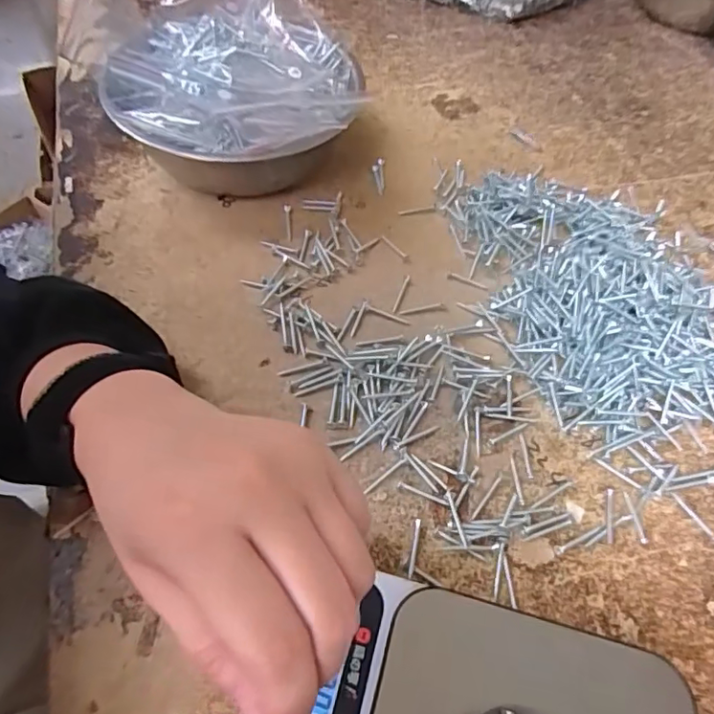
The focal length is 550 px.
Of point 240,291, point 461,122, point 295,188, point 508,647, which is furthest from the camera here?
point 461,122

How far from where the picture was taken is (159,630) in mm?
270

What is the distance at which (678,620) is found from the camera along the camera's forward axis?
0.944 feet

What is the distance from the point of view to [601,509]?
1.056 ft

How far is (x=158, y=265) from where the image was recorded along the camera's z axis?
41.8 cm

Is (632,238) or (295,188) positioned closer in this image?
(632,238)

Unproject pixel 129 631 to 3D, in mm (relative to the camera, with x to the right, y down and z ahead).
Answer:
(-115, 139, 269)

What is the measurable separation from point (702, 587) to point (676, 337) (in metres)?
0.164

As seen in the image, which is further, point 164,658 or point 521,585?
point 521,585

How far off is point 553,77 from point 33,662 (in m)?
0.702

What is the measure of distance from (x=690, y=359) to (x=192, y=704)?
370mm

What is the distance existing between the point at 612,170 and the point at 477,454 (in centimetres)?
34.0

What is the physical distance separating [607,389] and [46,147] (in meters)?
1.693

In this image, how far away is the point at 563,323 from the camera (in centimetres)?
38.2

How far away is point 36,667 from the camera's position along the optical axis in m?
0.295

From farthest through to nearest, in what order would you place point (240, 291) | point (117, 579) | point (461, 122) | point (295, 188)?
point (461, 122)
point (295, 188)
point (240, 291)
point (117, 579)

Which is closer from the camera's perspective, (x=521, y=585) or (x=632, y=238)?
(x=521, y=585)

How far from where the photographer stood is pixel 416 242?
0.447m

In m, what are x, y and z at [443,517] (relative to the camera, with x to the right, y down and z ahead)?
(0.051, 0.094, 0.313)

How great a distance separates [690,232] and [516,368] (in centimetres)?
23.6

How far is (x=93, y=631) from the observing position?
10.53 inches

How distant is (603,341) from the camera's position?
374 mm

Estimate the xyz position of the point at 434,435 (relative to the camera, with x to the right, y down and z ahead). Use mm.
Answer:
(49, 51, 345)
